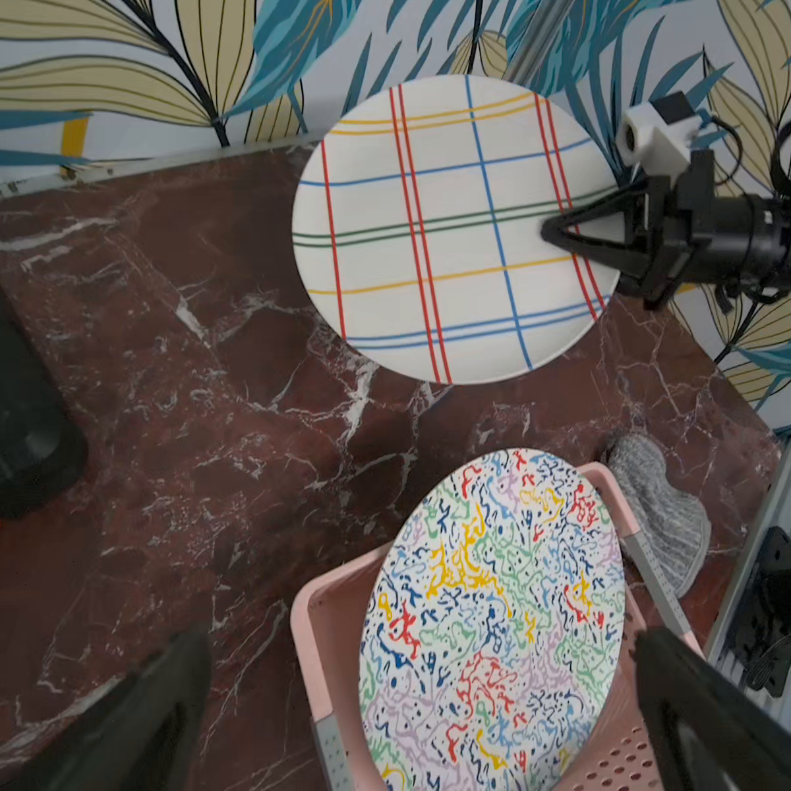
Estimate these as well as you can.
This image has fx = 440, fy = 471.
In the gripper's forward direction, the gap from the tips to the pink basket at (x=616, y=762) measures 12.3 cm.
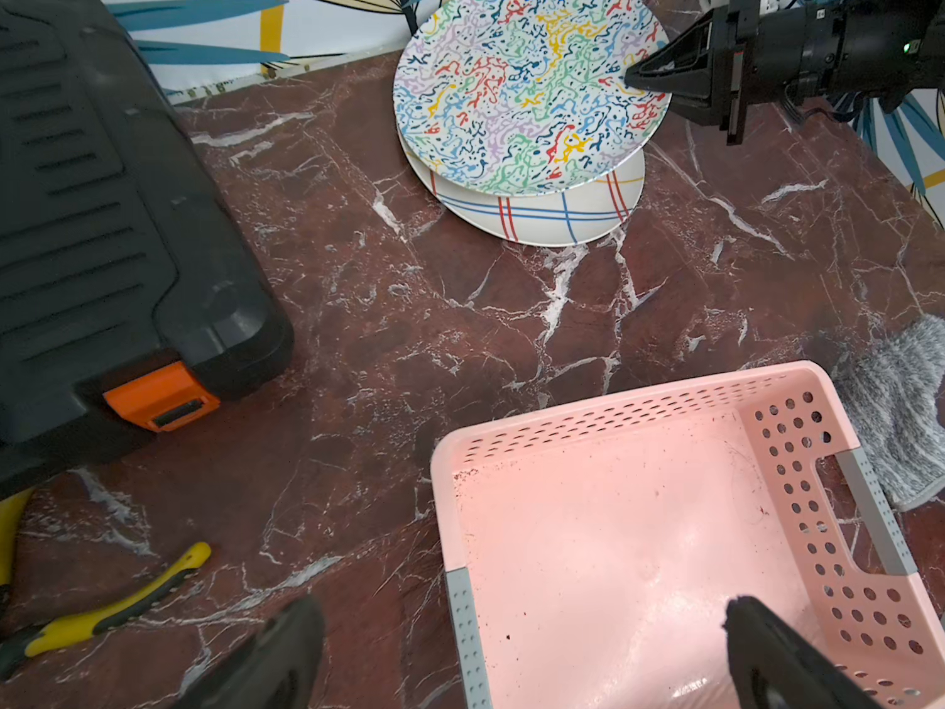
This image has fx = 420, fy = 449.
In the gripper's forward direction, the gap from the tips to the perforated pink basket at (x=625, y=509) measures 18.7 cm.
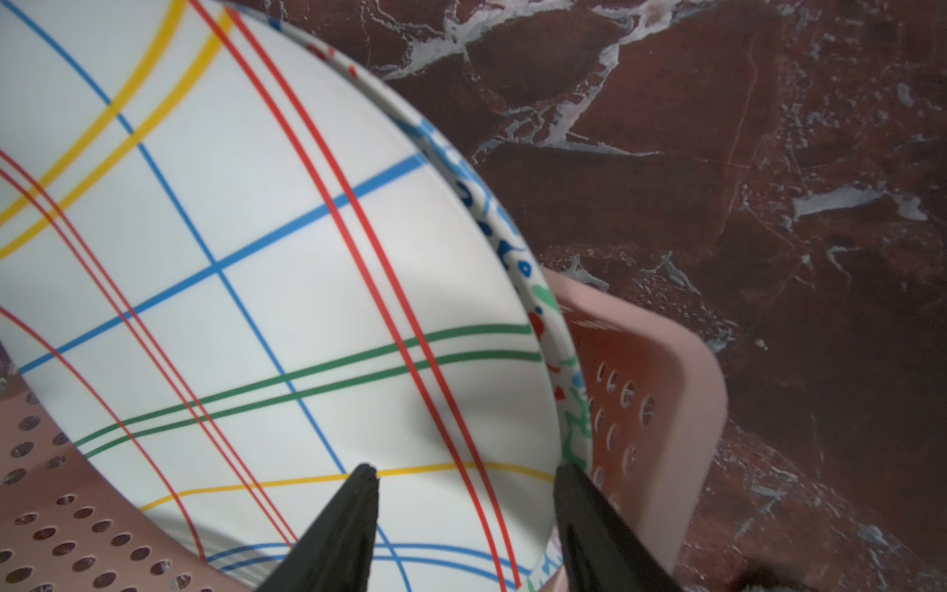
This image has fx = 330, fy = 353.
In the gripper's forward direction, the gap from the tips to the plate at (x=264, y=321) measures 3.1 cm.
